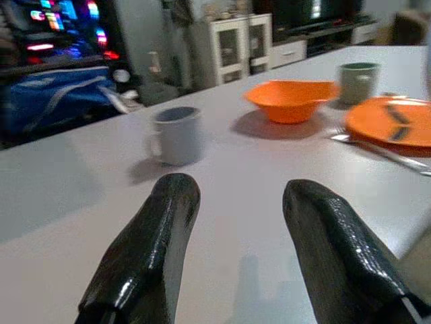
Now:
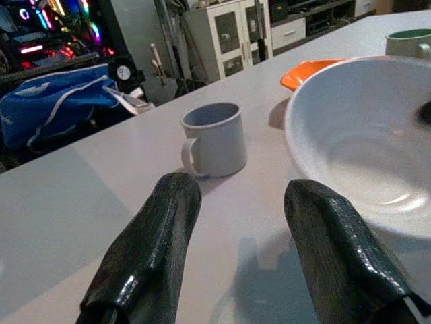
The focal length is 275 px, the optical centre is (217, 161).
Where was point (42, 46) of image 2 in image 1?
[51, 45]
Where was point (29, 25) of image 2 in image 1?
[42, 25]
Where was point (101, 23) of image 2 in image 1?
[108, 29]
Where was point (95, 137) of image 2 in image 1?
[87, 129]
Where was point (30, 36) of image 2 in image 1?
[41, 35]
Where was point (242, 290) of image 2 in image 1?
hidden
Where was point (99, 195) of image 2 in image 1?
[79, 173]
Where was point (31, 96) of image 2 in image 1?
[35, 89]
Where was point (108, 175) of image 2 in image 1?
[90, 158]
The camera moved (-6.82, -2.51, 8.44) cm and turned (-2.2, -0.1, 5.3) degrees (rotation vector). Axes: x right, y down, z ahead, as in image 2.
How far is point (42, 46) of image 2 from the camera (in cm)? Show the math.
In image 1: (51, 45)
Lens distortion: small
Corrected for the turn = (51, 45) rotated by (2.2, 0.1, -5.3) degrees = (38, 49)
Disparity in x = 38 - 42 = -4 px, too small to triangulate
Depth by eye: about 102.0 cm
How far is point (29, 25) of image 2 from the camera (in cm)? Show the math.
In image 1: (42, 25)
Lens distortion: small
Corrected for the turn = (42, 25) rotated by (2.2, 0.1, -5.3) degrees = (27, 29)
Disparity in y = 29 - 25 = 4 px, too small to triangulate
Depth by eye: about 104.0 cm
